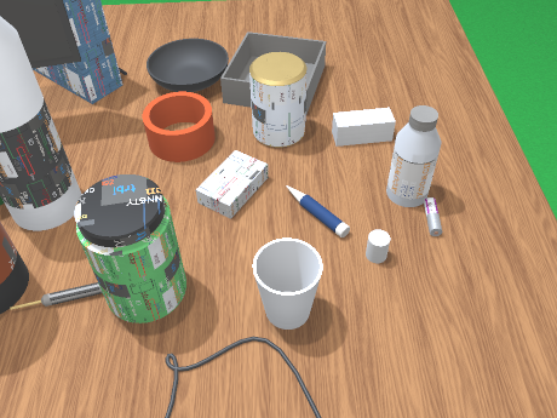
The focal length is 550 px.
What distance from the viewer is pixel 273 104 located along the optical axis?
70.4 centimetres

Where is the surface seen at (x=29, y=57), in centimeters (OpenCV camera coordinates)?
(-34.1, -20.8, 73.8)

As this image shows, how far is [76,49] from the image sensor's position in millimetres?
745

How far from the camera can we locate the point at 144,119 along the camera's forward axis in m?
0.734

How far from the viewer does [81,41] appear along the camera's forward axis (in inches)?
30.15

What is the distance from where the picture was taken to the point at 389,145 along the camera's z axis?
0.762 metres

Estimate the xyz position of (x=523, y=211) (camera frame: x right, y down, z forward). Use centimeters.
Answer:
(29.5, 0.2, 68.0)

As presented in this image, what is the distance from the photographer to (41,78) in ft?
2.904

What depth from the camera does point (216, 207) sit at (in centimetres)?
67.8

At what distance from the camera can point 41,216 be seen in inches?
25.64

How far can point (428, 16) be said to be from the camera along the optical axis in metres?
0.990
